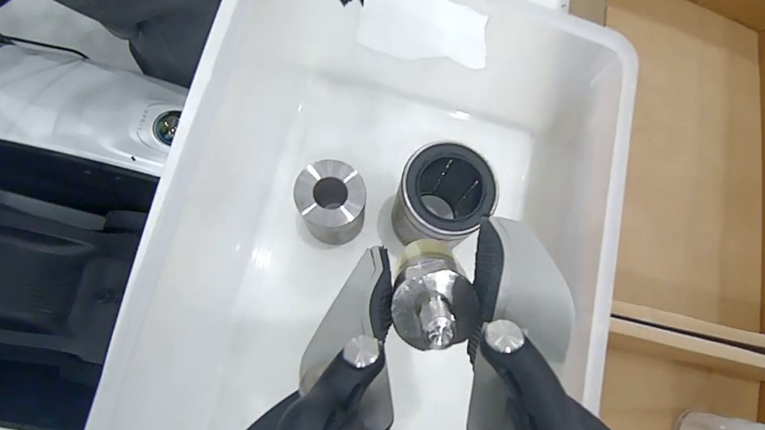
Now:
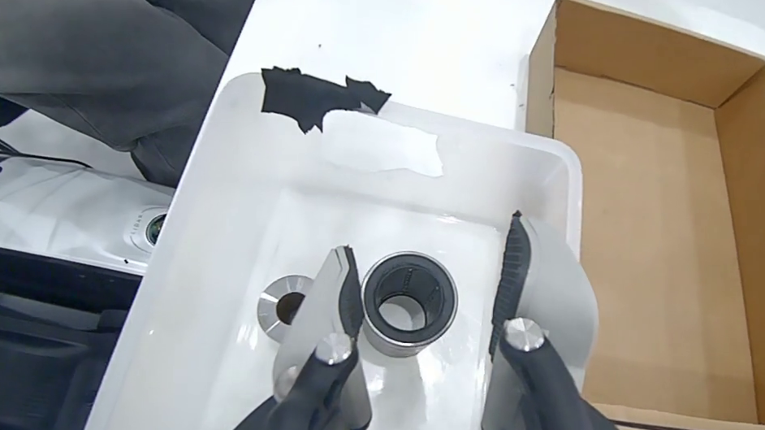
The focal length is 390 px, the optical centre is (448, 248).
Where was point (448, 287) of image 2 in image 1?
[490, 179]
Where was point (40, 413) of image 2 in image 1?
[52, 308]
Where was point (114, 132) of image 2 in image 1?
[117, 14]
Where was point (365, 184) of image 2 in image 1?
[399, 75]
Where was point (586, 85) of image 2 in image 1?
out of view
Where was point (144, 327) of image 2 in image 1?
[192, 192]
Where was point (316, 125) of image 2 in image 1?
out of view
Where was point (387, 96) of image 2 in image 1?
out of view
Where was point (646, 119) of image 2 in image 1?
[689, 34]
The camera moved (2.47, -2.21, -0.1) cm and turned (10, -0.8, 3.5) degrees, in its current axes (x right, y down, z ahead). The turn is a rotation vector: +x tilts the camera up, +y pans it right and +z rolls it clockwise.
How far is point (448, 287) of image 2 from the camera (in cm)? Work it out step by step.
Match in image 1: (490, 179)
Lens distortion: small
Corrected for the turn = (490, 179) rotated by (-10, 0.8, -3.5) degrees = (493, 245)
Shift in x = 493 - 448 = 45 px
Pixels from centre = 493 - 448 = 45 px
Depth = (focal length * move right - pixels from centre * move ahead) / shift = (390 * 2.47 - 45 * (-0.1)) / 45 = (963.3 - (-4.5)) / 45 = 967.8 / 45 = 21.5 cm
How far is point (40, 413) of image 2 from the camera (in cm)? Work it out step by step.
Match in image 1: (52, 308)
Lens distortion: too large to triangulate
Depth: about 46.1 cm
